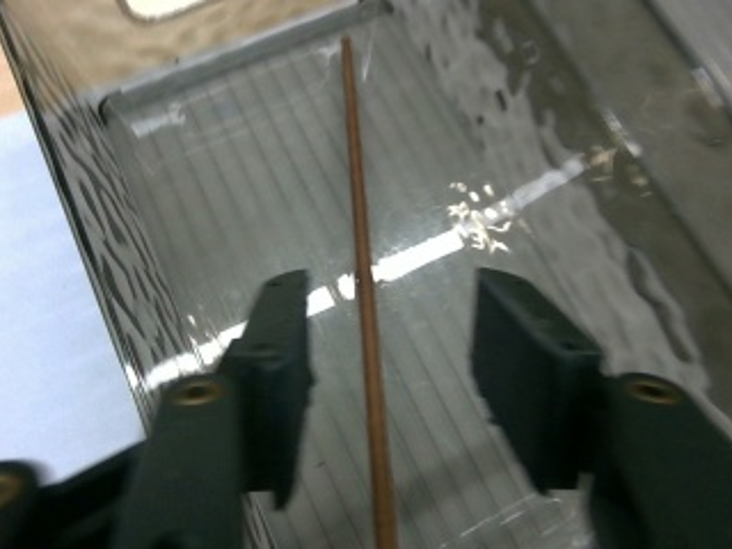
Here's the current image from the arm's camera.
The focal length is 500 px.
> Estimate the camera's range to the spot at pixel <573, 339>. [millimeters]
78 millimeters
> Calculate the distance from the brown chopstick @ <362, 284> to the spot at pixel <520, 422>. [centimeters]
12 centimeters
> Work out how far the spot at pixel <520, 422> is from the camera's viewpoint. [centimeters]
9 centimeters
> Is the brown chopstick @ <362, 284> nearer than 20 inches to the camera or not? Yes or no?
yes
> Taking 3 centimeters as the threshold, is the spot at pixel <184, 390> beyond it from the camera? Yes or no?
yes
